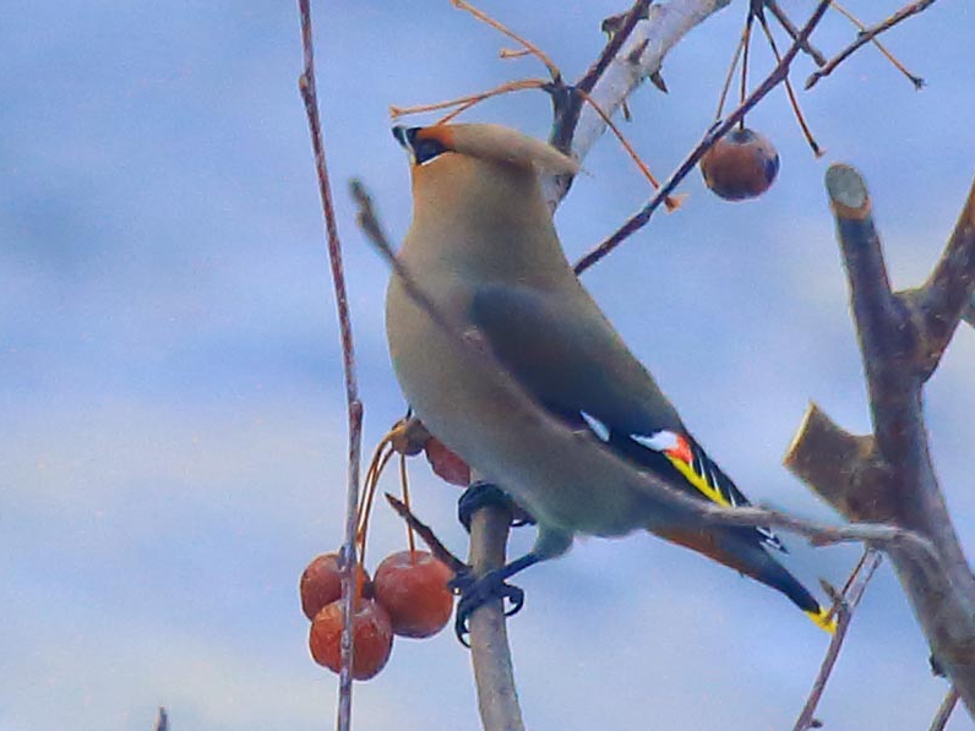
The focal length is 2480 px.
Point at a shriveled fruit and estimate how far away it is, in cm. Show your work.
Pixel: (414, 592)
Endpoints: (397, 552), (431, 634)
Span in the image = sqrt((431 - 397)**2 + (634 - 552)**2) = 89 px
True span ~ 2.3 cm
Distance from the camera = focal length * true span / span in the image = 2480 * 2.3 / 89 = 64.1 cm
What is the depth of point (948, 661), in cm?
54.2
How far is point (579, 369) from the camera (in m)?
0.709
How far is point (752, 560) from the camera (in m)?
0.707
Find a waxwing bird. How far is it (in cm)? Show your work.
Pixel: (544, 359)
Endpoints: (393, 131), (823, 627)
Span in the image = sqrt((823 - 393)**2 + (627 - 131)**2) = 656 px
True span ~ 18.6 cm
Distance from the camera = focal length * true span / span in the image = 2480 * 18.6 / 656 = 70.3 cm
